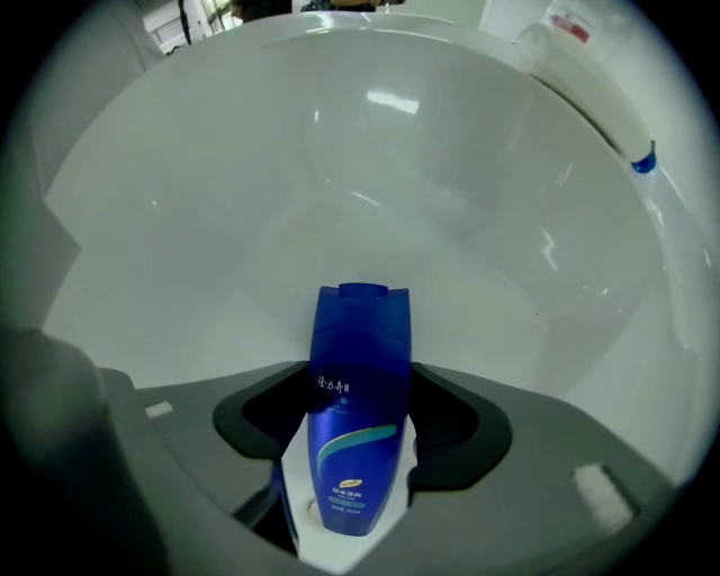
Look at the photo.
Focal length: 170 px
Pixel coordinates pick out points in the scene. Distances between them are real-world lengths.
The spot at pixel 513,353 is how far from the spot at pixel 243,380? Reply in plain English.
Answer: Roughly 23.1cm in a straight line.
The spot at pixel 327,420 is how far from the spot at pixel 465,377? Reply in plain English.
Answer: Roughly 6.6cm in a straight line.
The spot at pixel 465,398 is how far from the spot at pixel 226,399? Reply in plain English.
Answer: Roughly 8.3cm in a straight line.
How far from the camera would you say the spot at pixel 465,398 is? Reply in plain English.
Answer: Around 4.8cm.
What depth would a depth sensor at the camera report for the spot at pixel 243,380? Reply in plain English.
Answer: Depth: 5.7cm.
